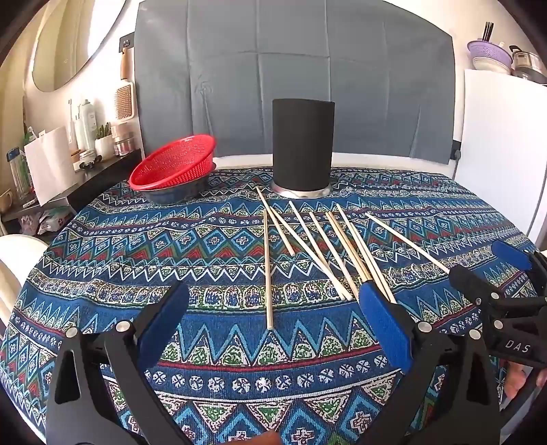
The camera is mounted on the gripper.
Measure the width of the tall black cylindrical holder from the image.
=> roughly 10.2 cm
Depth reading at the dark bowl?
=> roughly 33.0 cm
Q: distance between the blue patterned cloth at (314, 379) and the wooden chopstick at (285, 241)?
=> roughly 15.8 cm
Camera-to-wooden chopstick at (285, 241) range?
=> roughly 24.6 cm
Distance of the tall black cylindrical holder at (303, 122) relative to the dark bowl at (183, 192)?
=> roughly 22.4 cm
